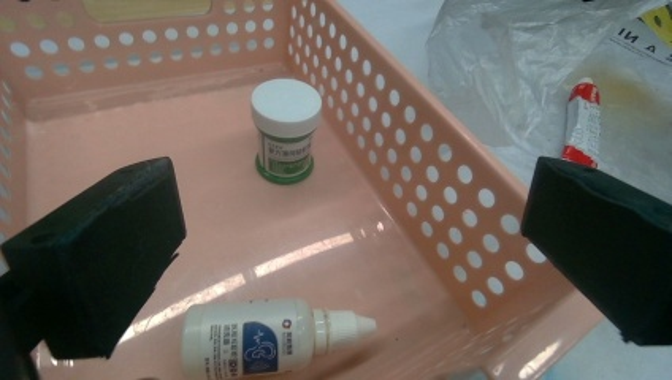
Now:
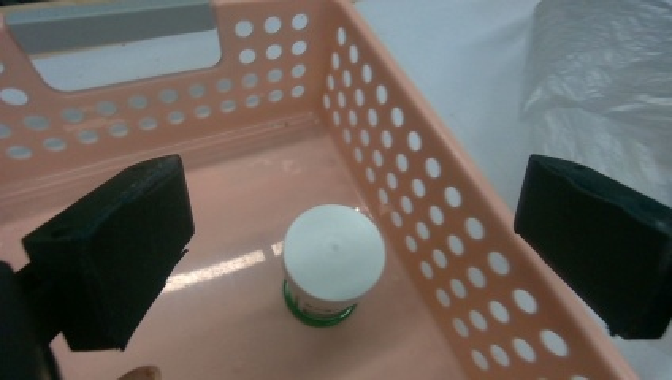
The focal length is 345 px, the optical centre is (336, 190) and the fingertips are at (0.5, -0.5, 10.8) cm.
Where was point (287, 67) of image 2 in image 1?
[259, 20]
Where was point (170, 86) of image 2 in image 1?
[173, 25]
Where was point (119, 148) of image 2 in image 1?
[134, 76]
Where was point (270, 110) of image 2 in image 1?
[248, 56]
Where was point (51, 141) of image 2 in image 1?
[84, 63]
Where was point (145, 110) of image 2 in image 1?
[154, 44]
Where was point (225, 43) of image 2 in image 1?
out of view
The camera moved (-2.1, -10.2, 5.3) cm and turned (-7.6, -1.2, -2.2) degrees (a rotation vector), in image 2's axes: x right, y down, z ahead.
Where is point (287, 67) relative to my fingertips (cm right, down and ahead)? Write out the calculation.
Same point in image 1: (259, 20)
Lens distortion: small
Corrected for the turn = (259, 20) rotated by (7.6, 1.2, 2.2) degrees = (269, -43)
Shift in y = -43 - 67 = -110 px
Pixels from centre = -43 - 190 = -233 px
Depth = (focal length * move down - pixels from centre * move ahead) / shift = (345 * (-10.2) - (-233) * 5.3) / (-110) = (-3519 - (-1234.9)) / (-110) = -2284.1 / (-110) = 20.8 cm
Right of the camera = (x - centre x) * depth / focal length = (287 - 336) * 20.8 / 345 = -3.0 cm
Down from the camera = (y - centre y) * depth / focal length = (67 - 190) * 20.8 / 345 = -7.4 cm
Offset = (right, down, depth) - fingertips = (-3.0, -7.4, 20.8) - (0.5, -0.5, 10.8) = (-3.5, -6.9, 10.0) cm
Between the fingers? no
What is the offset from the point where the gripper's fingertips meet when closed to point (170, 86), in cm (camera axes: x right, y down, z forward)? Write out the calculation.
Same point in image 1: (173, 25)
Lens distortion: small
Corrected for the turn = (173, 25) rotated by (7.6, 1.2, 2.2) degrees = (177, -40)
Shift in y = -40 - 86 = -126 px
Pixels from centre = -40 - 190 = -230 px
Depth = (focal length * move down - pixels from centre * move ahead) / shift = (345 * (-10.2) - (-230) * 5.3) / (-126) = (-3519 - (-1219)) / (-126) = -2300 / (-126) = 18.3 cm
Right of the camera = (x - centre x) * depth / focal length = (170 - 336) * 18.3 / 345 = -8.8 cm
Down from the camera = (y - centre y) * depth / focal length = (86 - 190) * 18.3 / 345 = -5.5 cm
Offset = (right, down, depth) - fingertips = (-8.8, -5.5, 18.3) - (0.5, -0.5, 10.8) = (-9.3, -5.0, 7.5) cm
Between the fingers? no
